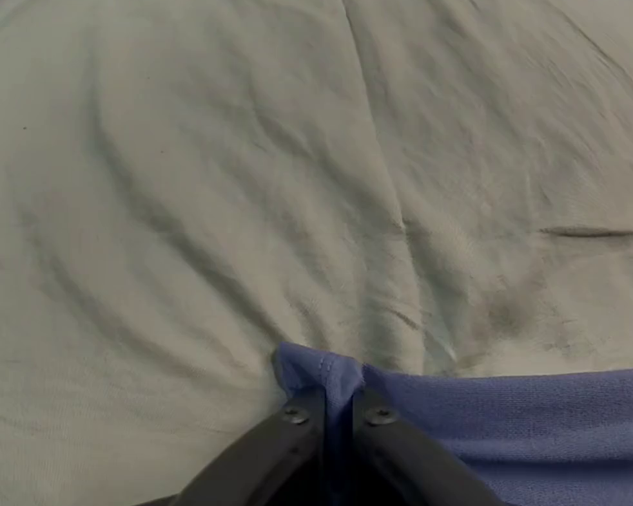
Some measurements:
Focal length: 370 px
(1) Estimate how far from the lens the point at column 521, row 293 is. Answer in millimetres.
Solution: 107 millimetres.
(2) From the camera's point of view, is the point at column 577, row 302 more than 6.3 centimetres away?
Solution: Yes.
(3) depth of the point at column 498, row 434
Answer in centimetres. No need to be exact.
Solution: 9 centimetres.
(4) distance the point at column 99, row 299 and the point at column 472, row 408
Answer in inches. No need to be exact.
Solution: 5 inches.
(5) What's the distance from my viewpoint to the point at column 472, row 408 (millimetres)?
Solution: 92 millimetres.
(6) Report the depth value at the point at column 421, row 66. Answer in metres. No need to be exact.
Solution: 0.17 metres.
